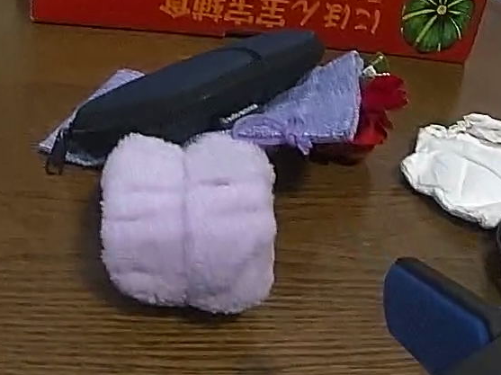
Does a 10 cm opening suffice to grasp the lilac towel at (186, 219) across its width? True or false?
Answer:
True
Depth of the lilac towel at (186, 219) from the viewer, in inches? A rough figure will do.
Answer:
8
